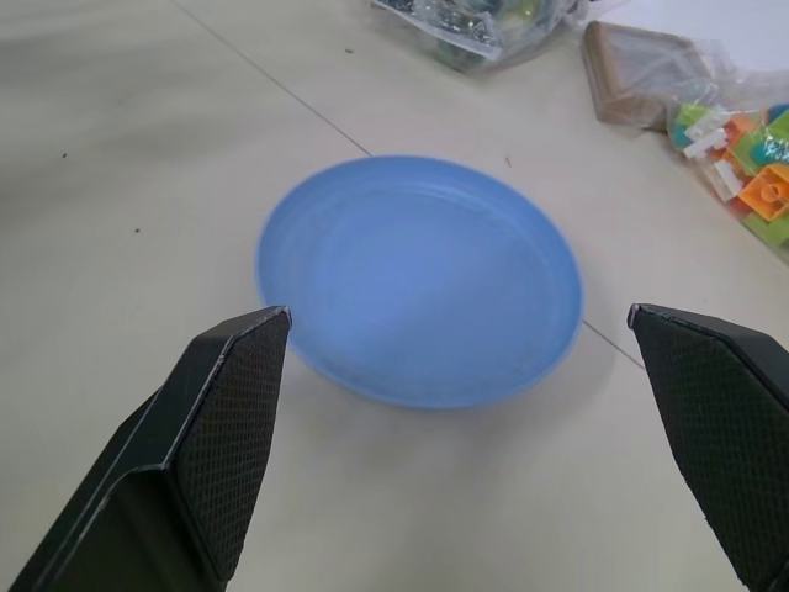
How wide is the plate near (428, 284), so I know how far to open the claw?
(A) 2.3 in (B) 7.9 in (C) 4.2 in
B

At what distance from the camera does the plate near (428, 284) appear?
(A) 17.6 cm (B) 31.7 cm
B

